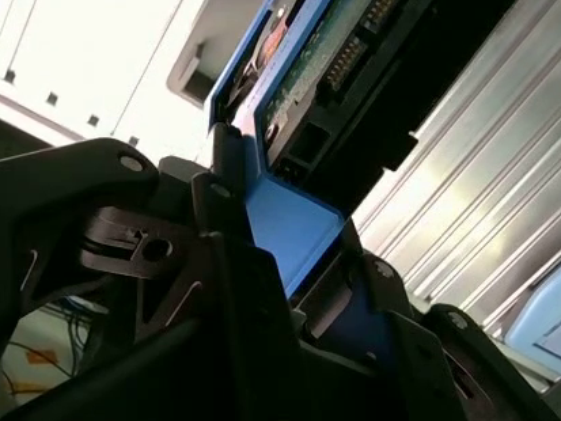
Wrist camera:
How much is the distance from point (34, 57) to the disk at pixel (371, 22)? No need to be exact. The segment joining point (34, 57) and the disk at pixel (371, 22) has a length of 409 mm.
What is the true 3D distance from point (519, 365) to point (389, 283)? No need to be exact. Point (519, 365) and point (389, 283) sit about 621 mm from each other.
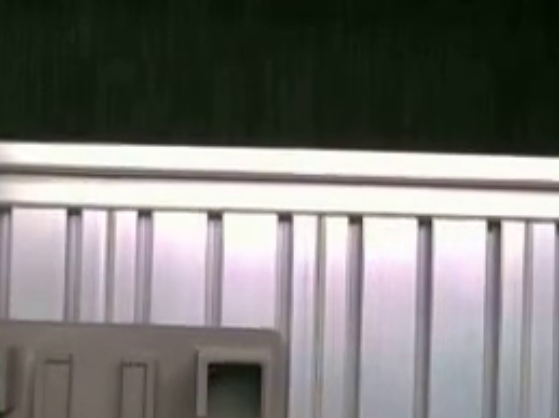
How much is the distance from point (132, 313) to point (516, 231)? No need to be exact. The segment joining point (132, 313) and point (516, 231) has a length of 224 mm.
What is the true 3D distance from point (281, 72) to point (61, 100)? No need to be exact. Point (281, 72) and point (61, 100) sit about 335 mm from each other.
